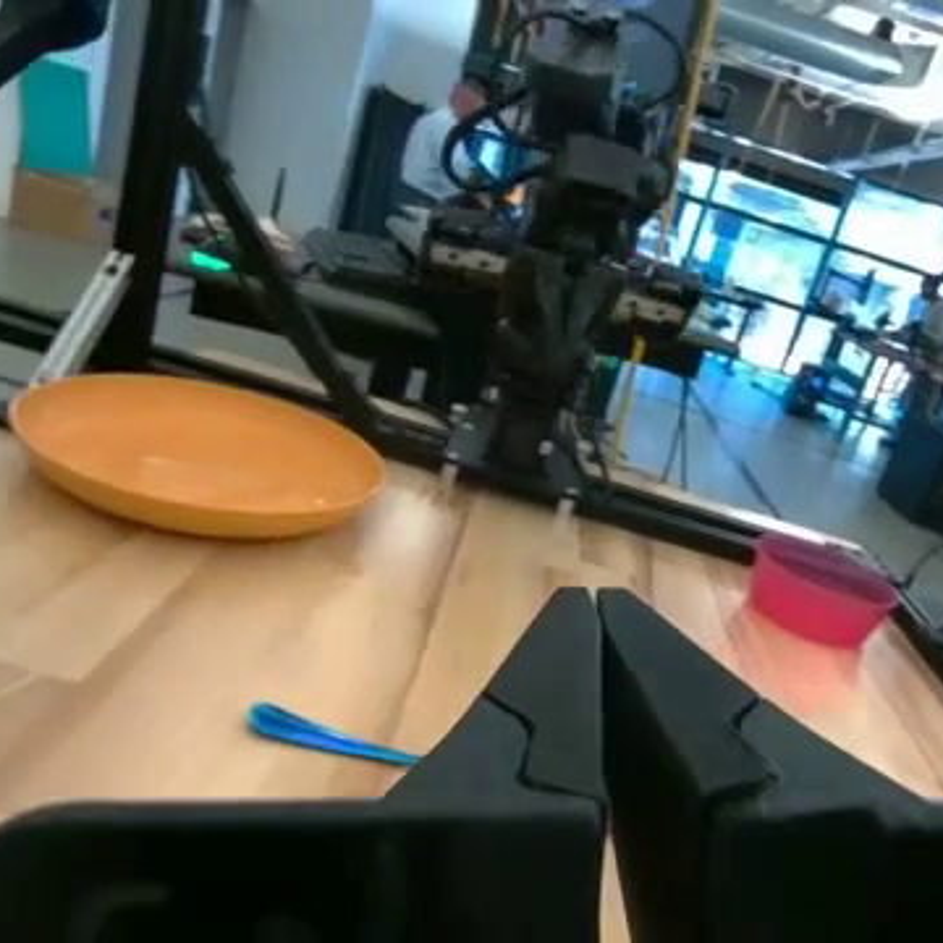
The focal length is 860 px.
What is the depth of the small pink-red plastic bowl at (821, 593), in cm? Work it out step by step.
Physical size ~ 10.4 cm
Opposite edges: (755, 560), (879, 622)
Size in the image = sqrt((879 - 755)**2 + (622 - 560)**2) = 139 px
Distance = focal length * physical size / size in the image = 860 * 10.4 / 139 = 64.3 cm
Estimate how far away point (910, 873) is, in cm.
3.8
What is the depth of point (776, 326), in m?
5.676
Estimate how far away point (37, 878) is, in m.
0.036
